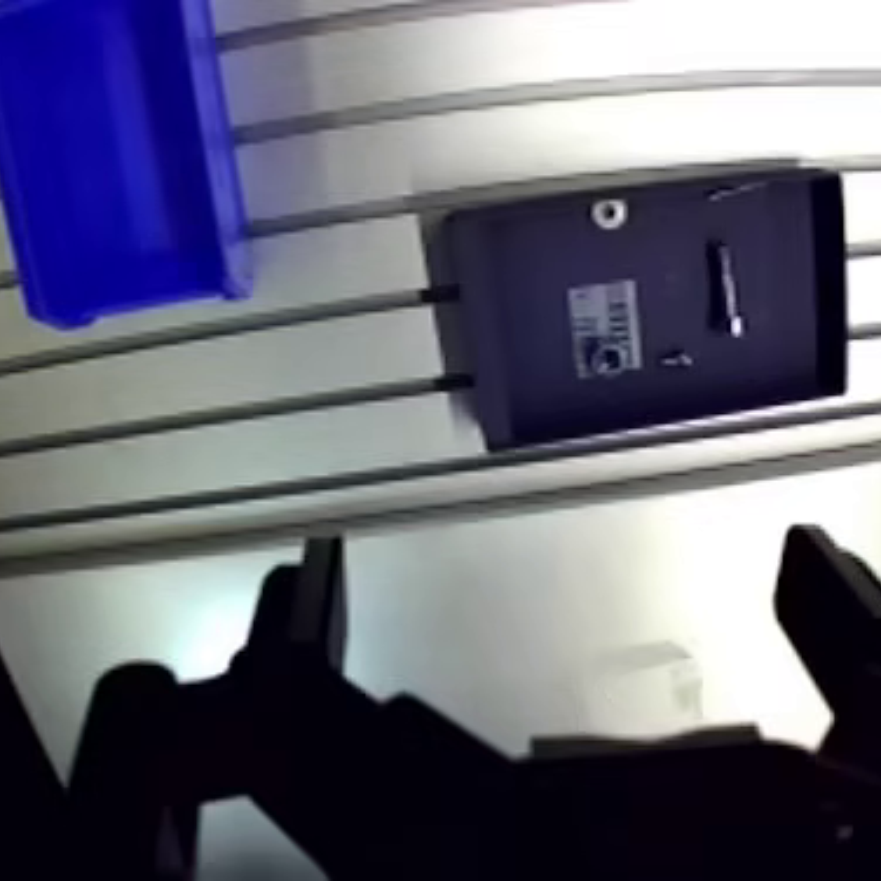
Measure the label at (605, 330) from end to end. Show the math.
Actual size ≈ 4.9 cm
Edge pixels: (601, 285), (611, 376)
Size in pixels = √((611 − 601)² + (376 − 285)²) = 92 px
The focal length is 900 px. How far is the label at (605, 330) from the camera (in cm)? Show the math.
Distance = focal length × actual size ÷ size in pixels = 900 × 4.9 ÷ 92 = 47.9 cm
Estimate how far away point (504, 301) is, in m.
0.465
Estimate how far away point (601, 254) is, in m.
0.455
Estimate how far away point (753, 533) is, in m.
0.522
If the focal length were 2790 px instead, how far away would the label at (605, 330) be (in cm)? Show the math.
Distance = focal length × actual size ÷ size in pixels = 2790 × 4.9 ÷ 92 = 148.6 cm
